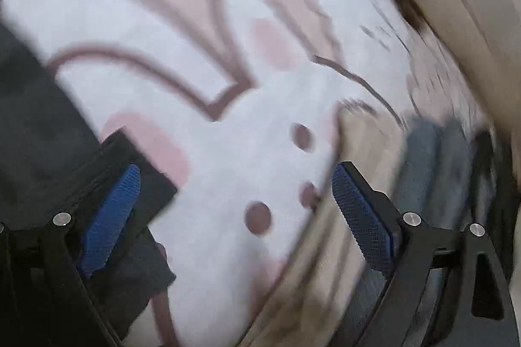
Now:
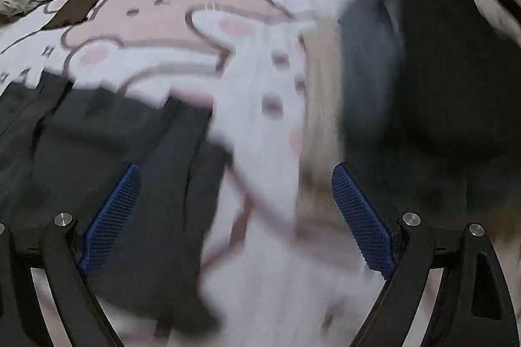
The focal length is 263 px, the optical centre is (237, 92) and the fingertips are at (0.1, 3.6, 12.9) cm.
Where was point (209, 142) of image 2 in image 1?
[152, 238]
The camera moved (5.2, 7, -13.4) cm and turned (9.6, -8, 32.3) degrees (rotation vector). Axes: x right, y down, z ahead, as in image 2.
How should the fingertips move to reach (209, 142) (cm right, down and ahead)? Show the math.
Same point in image 1: (152, 238)
Lens distortion: too large to triangulate
Depth ≈ 24.9 cm
Right of the camera = (x - centre x) · depth / focal length = (209 - 237) · 24.9 / 263 = -2.7 cm
Down from the camera = (y - centre y) · depth / focal length = (142 - 92) · 24.9 / 263 = 4.7 cm
From the fingertips = (right, down, depth) - fingertips = (-2.7, 4.7, 24.9) - (0.1, 3.6, 12.9) = (-2.8, 1.1, 12.0) cm
Between the fingers? no
